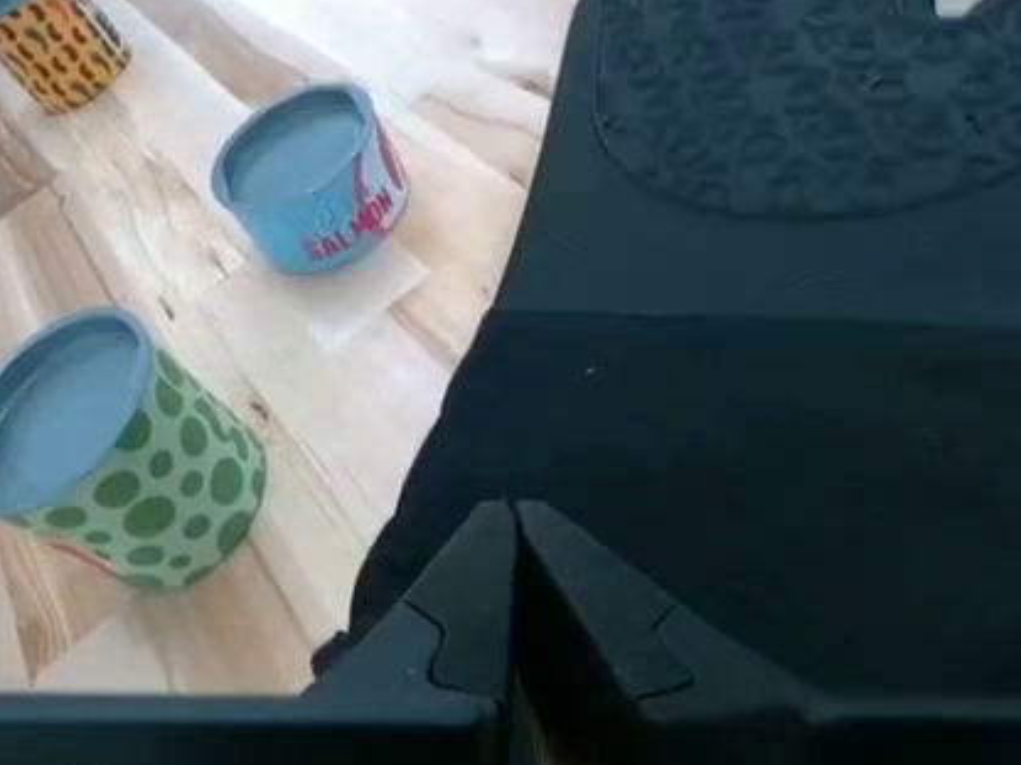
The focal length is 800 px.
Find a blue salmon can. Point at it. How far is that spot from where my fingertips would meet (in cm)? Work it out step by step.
Where the fingertips would meet: at (518, 541), depth ≈ 10.9 cm
Blue salmon can: at (313, 173), depth ≈ 28.5 cm
Forward = object depth − fingertip depth = 28.5 − 10.9 = 17.6 cm
Right of the fingertips ≈ -5.6 cm
Down from the fingertips ≈ -10.1 cm
Total distance = √(forward² + right² + down²) = √(17.6² + (-5.6)² + (-10.1)²) = 21.1 cm
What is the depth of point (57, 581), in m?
0.256
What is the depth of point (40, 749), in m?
0.034
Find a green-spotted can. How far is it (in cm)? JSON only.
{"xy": [111, 453], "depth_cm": 19.5}
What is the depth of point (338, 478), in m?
0.237
